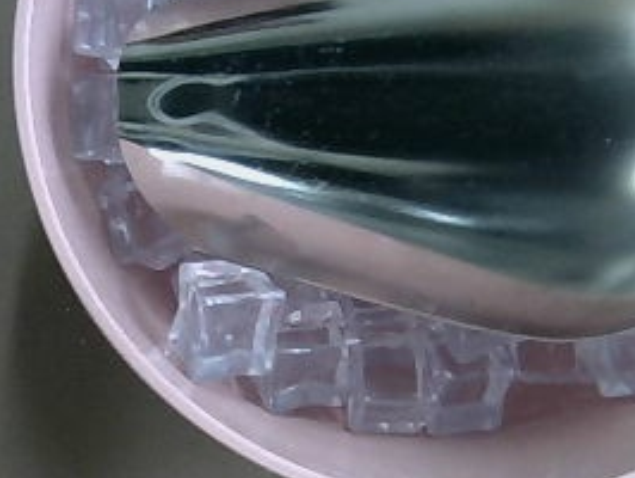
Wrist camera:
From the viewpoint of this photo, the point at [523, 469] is 10.3 inches away.
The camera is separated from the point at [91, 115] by 10.6 inches.
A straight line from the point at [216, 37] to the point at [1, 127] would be 4.2 inches long.
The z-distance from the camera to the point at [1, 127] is 13.2 inches.
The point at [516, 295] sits 10.0 inches from the camera.
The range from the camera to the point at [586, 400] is 11.4 inches.
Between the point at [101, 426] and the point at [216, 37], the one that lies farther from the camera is the point at [101, 426].
